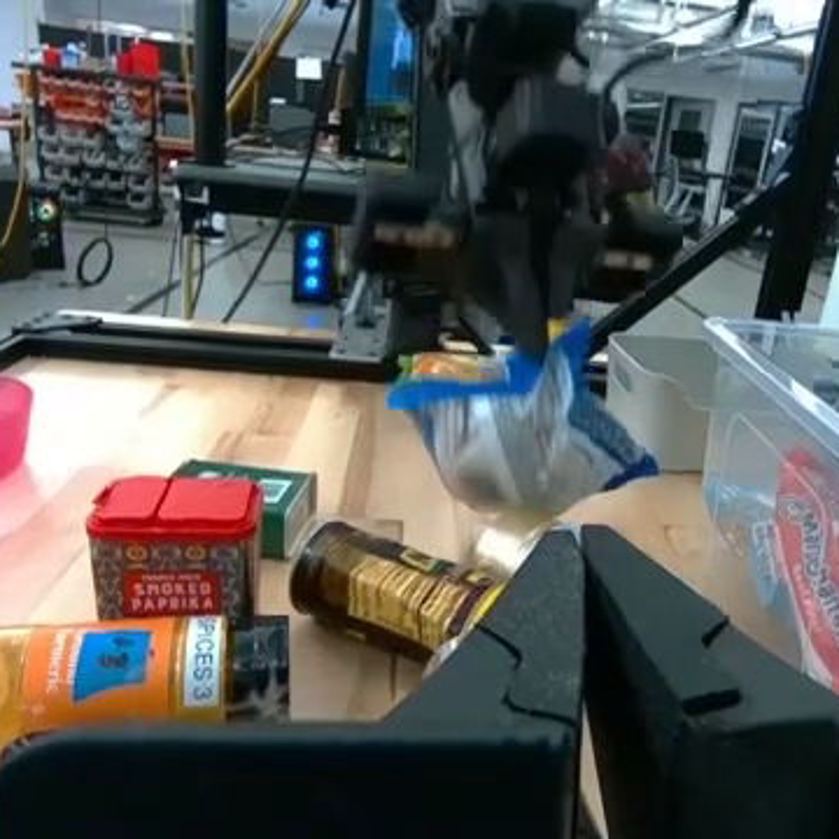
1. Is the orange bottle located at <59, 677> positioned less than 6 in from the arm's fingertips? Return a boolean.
False
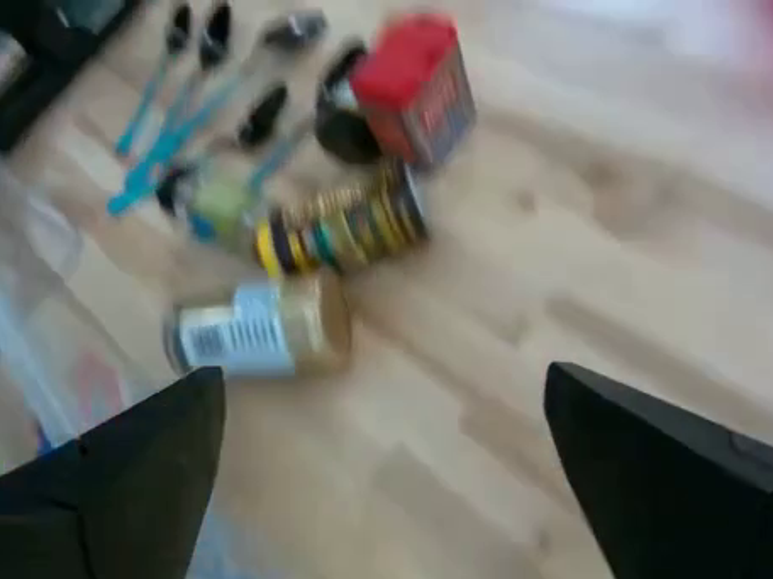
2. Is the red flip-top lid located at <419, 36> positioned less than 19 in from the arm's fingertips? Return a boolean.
True
